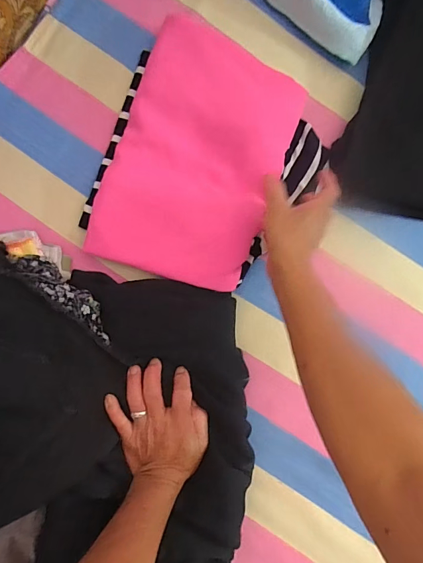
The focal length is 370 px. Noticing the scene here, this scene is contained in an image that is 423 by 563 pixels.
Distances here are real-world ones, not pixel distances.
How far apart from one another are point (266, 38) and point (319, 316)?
0.39m

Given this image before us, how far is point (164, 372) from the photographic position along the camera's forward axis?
0.42 meters

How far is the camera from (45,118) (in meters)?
0.45

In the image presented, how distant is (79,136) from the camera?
17.72 inches

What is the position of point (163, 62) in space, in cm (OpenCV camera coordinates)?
(-5.6, -25.6, 43.1)

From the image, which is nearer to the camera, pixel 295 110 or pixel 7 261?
pixel 7 261

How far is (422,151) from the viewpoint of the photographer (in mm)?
478

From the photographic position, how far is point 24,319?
0.38 metres

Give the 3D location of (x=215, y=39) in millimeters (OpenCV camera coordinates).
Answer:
(4, -279, 425)

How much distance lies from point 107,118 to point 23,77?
11.5 centimetres

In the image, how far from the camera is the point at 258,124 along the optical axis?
1.432 feet

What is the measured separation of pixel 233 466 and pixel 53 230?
1.141 feet

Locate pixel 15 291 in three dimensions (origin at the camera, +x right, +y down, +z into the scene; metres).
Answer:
(-0.201, 0.011, 0.379)

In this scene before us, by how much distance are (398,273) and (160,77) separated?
0.39 meters

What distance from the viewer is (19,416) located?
0.35 meters

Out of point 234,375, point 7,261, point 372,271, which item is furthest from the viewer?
point 372,271

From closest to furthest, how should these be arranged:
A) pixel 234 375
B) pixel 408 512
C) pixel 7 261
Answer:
pixel 408 512 → pixel 7 261 → pixel 234 375

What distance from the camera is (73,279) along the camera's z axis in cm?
41.1

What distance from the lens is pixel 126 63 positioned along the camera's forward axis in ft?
1.50

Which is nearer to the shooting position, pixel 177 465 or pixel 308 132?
pixel 177 465

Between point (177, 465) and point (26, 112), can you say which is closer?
point (177, 465)

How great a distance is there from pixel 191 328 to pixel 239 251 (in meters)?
0.11

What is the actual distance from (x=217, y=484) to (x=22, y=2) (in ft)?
1.95
